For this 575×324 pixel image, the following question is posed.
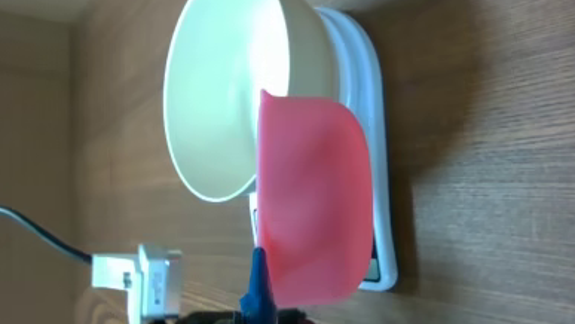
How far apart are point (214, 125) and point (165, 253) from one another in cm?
15.1

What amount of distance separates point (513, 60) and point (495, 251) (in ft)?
0.37

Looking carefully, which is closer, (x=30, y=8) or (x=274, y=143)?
(x=274, y=143)

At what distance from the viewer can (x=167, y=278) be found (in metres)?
0.29

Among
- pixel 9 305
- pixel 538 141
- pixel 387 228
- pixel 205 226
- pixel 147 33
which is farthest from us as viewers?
pixel 9 305

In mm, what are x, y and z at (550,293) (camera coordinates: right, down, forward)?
(142, 71, 264)

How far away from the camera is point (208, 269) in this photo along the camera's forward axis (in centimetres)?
55.0

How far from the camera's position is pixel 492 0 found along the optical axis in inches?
11.56

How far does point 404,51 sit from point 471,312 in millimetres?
179

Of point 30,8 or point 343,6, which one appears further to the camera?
point 30,8

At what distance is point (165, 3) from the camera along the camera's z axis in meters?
0.65

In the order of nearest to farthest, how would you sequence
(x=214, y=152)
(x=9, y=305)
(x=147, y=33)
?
(x=214, y=152) < (x=147, y=33) < (x=9, y=305)

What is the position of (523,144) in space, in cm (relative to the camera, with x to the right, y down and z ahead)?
(13.3, -1.0, 27.7)

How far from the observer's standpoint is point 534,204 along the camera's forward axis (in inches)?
10.71

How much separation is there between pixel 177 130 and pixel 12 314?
2.531 feet

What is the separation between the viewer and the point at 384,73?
0.36 metres

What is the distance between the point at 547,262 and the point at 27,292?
3.210 feet

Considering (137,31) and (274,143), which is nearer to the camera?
(274,143)

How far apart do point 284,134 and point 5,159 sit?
3.190ft

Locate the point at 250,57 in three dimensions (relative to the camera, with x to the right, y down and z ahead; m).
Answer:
(-0.032, -0.088, 0.407)

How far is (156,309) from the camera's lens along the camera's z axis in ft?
0.93

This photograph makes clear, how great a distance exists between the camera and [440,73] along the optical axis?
32.0 centimetres

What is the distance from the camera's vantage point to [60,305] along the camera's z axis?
98.6 centimetres
